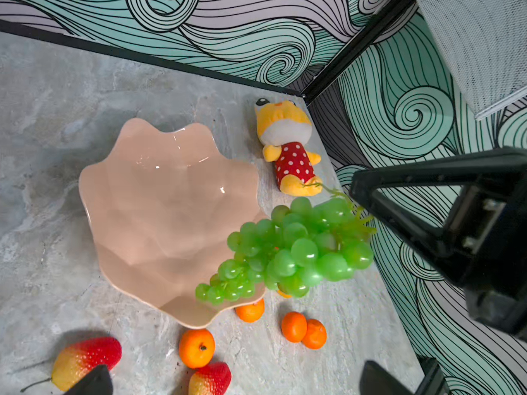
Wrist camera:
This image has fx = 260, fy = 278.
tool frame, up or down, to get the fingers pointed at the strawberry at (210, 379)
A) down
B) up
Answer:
A
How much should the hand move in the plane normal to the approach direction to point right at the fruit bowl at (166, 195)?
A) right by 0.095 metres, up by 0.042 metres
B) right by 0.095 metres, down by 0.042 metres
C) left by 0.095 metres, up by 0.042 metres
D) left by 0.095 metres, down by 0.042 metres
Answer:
D
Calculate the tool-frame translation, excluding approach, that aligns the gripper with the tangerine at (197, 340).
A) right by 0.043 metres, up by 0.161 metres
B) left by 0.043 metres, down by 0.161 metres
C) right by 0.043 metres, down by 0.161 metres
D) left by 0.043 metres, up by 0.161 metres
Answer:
B
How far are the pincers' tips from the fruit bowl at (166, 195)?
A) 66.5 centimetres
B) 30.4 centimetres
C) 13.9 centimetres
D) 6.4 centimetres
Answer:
B
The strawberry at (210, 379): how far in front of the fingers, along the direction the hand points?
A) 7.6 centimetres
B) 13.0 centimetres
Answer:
B
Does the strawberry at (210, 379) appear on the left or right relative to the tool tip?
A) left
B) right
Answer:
A
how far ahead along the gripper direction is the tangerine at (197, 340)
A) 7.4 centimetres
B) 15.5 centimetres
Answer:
B
